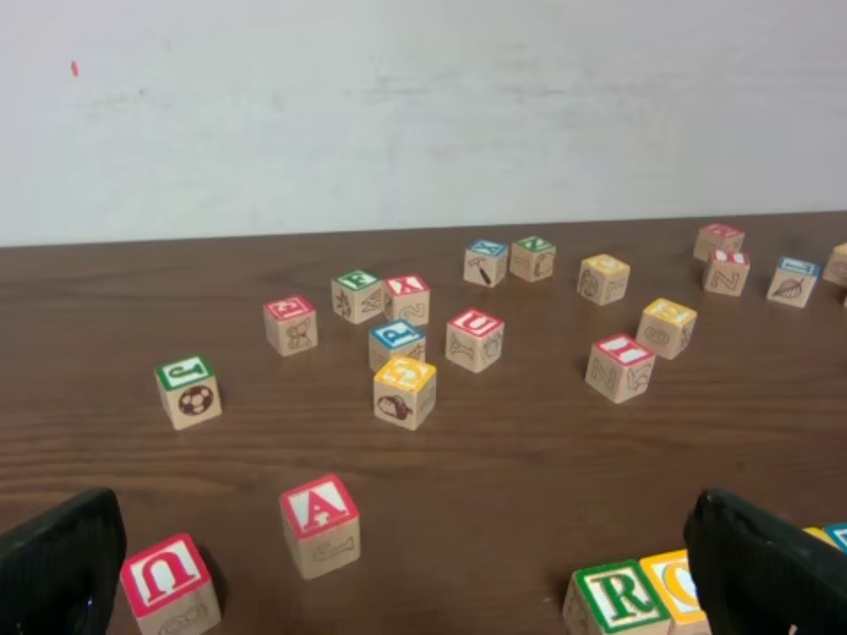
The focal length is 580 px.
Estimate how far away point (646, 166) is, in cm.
63.2
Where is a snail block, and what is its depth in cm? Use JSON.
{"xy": [794, 276], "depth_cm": 48.1}
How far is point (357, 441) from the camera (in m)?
0.349
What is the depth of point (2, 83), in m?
0.525
